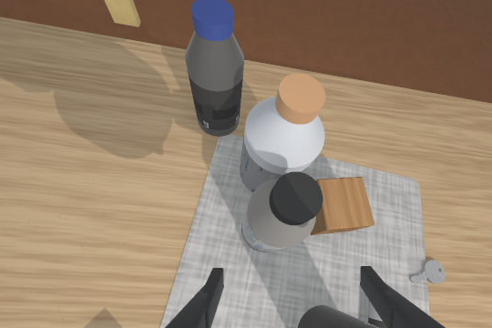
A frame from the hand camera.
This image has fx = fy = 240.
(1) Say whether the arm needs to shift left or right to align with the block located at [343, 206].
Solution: right
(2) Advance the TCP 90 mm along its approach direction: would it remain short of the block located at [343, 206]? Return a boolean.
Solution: true
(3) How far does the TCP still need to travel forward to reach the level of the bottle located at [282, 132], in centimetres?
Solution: about 5.3 cm
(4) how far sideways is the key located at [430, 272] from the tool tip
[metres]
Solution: right by 0.170 m
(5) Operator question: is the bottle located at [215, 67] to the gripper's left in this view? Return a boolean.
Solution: true
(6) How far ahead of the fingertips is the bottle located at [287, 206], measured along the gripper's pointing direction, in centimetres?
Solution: about 2.3 cm
